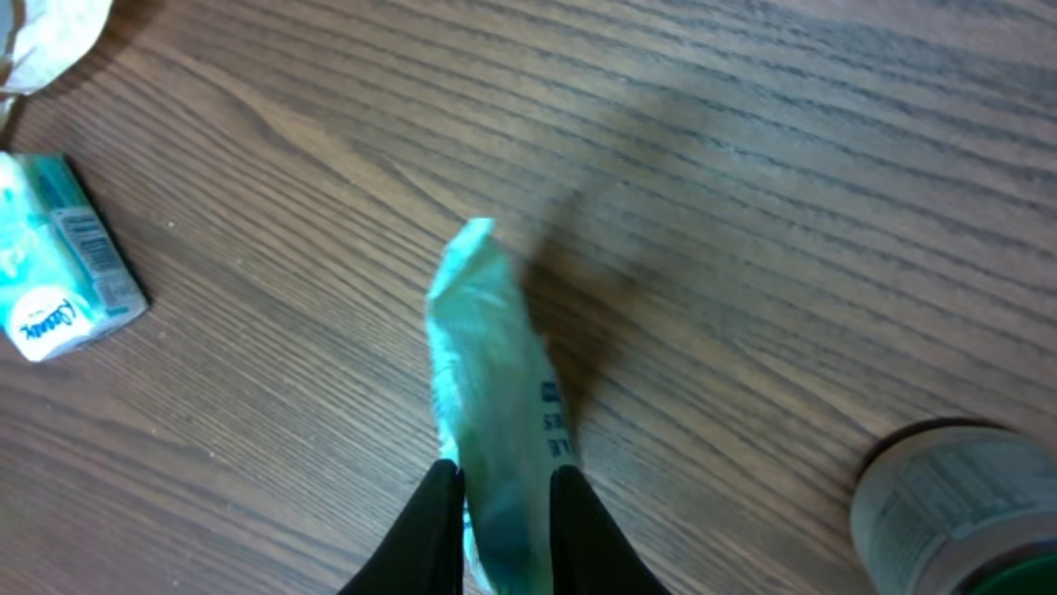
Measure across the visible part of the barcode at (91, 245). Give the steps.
Physical size ≈ 2.6 cm
Opposite edges: (75, 215), (106, 271)
Size in pixels = √((106 − 75)² + (271 − 215)²) = 64 px
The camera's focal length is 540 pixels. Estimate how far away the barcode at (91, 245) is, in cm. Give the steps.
Depth = focal length × physical size / size in pixels = 540 × 2.6 / 64 = 21.9 cm
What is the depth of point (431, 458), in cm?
21.9
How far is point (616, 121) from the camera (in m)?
0.176
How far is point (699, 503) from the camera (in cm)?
19.7
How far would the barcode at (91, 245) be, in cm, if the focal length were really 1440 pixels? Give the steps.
Depth = focal length × physical size / size in pixels = 1440 × 2.6 / 64 = 58.5 cm
